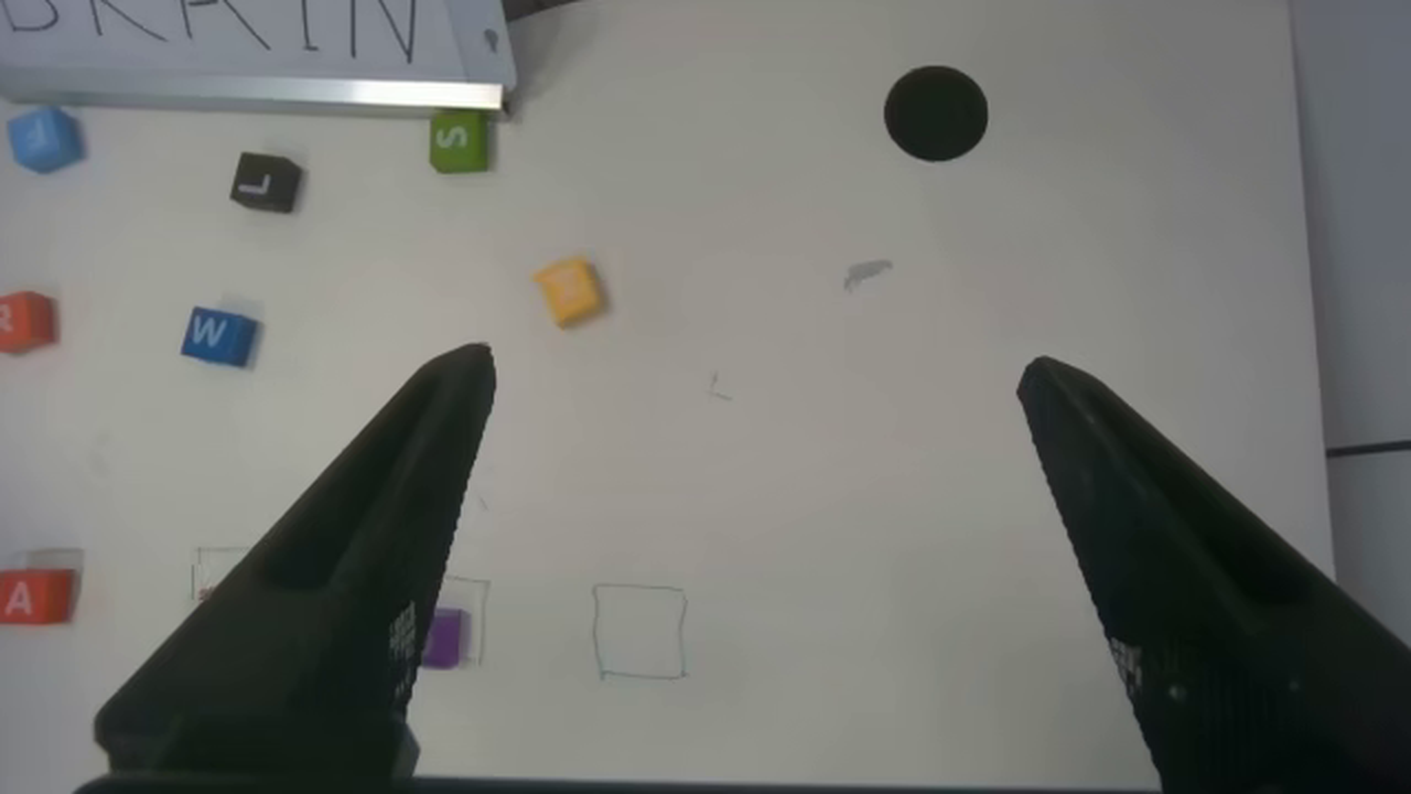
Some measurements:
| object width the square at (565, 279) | 2.9 cm |
